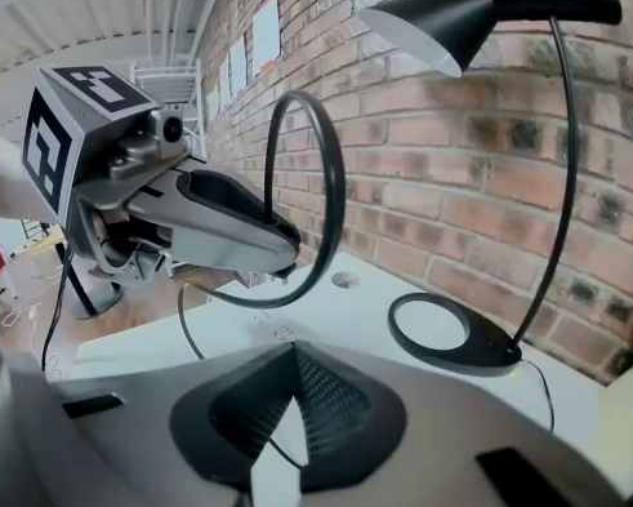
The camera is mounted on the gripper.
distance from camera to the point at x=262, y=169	0.738 metres.
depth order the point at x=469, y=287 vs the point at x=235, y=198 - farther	The point at x=469, y=287.
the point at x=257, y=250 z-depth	0.108 metres.
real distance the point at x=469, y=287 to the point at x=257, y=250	0.347 metres.
